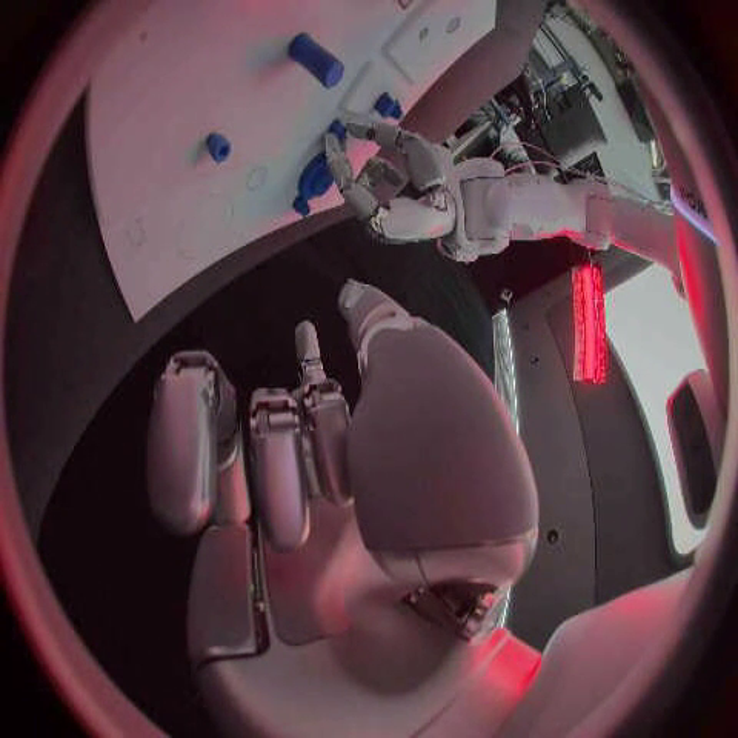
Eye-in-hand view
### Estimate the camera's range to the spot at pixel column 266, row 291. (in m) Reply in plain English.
Along the camera's viewing axis, the spot at pixel column 266, row 291 is 0.322 m out.

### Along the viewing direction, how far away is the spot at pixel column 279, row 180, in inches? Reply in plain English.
The z-distance from the camera to the spot at pixel column 279, row 180 is 7.1 in.

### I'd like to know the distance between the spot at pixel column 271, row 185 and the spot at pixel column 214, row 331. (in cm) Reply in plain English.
From the spot at pixel column 271, row 185 to the spot at pixel column 214, row 331 it is 17.8 cm.

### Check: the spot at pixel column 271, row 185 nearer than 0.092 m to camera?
No.

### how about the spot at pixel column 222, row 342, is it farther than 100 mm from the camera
Yes.

